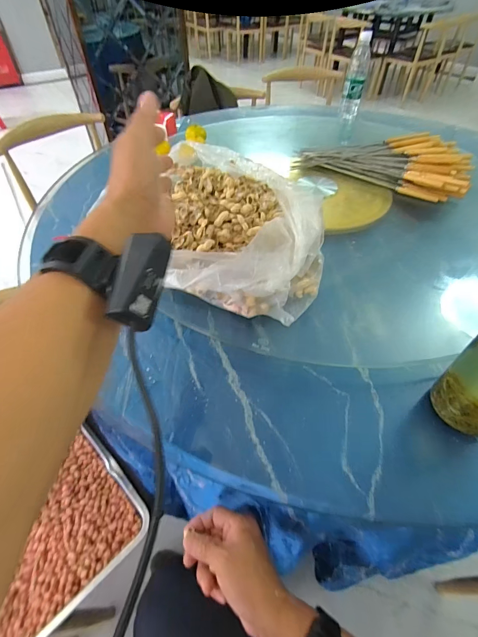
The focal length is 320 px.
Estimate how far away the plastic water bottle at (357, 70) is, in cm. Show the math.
Endpoints: (368, 29), (345, 119)
True span ~ 30.1 cm
Span in the image = sqrt((368 - 345)**2 + (119 - 29)**2) = 93 px
Depth = focal length * true span / span in the image = 320 * 30.1 / 93 = 103.6 cm
